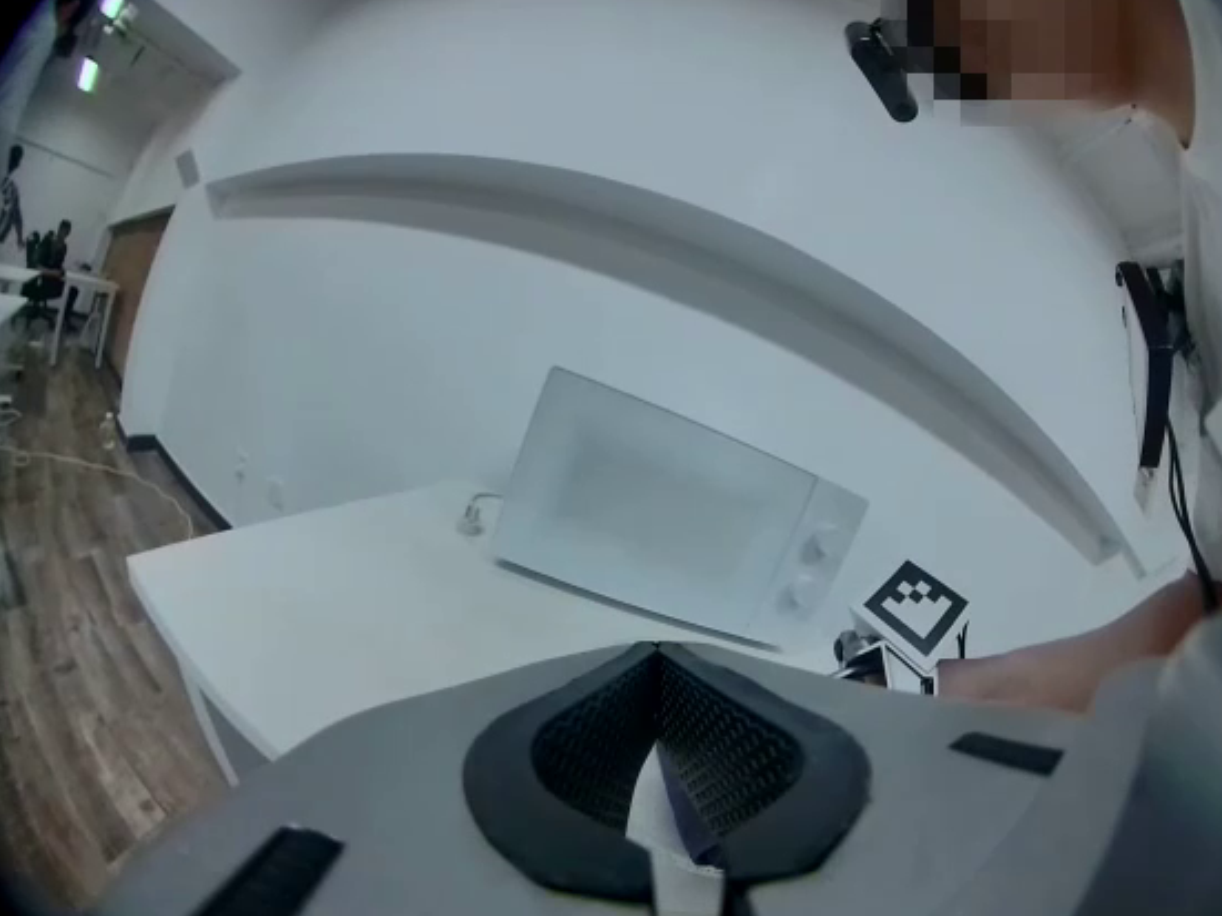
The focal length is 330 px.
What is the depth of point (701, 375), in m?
0.786
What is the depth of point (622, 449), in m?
0.382
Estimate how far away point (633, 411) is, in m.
0.377
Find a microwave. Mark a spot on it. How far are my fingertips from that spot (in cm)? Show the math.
Where the fingertips would meet: pixel (677, 633), depth ≈ 11.0 cm
Microwave: pixel (664, 502), depth ≈ 39.5 cm
Ahead = object depth - fingertip depth = 39.5 - 11.0 = 28.5 cm
Right of the fingertips ≈ 0.3 cm
Down from the fingertips ≈ -2.7 cm
Distance = √(ahead² + right² + down²) = √(28.5² + 0.3² + (-2.7)²) = 28.6 cm
